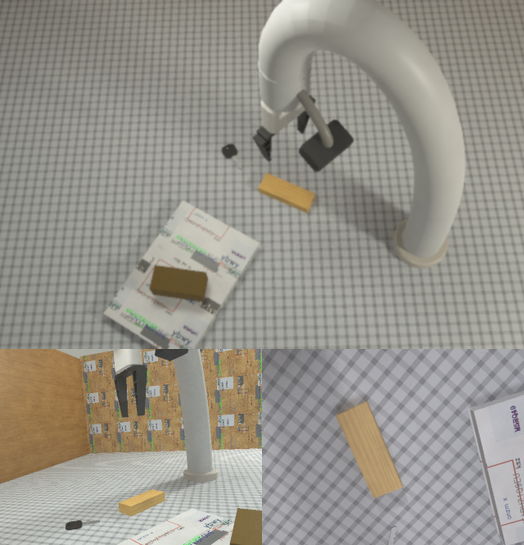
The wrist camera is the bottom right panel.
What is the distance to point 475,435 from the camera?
0.292m

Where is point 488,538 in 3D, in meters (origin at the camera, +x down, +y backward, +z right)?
(0.108, -0.325, 0.112)

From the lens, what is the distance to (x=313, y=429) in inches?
11.09

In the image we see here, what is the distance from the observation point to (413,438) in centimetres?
29.0

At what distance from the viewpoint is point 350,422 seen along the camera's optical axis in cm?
26.4

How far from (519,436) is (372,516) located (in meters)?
0.178

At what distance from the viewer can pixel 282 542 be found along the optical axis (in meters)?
0.313

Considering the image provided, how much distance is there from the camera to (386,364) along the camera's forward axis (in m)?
0.270

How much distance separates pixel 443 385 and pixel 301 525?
0.732 ft

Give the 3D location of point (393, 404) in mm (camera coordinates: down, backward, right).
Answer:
(-44, -280, 0)

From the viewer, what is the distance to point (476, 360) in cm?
27.4

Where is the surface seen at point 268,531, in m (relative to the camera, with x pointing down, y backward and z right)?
(0.100, -0.308, -0.147)

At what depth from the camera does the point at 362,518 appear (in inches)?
12.23

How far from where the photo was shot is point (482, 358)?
0.898 feet

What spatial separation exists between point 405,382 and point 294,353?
11.4 centimetres

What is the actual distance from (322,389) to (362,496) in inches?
4.91
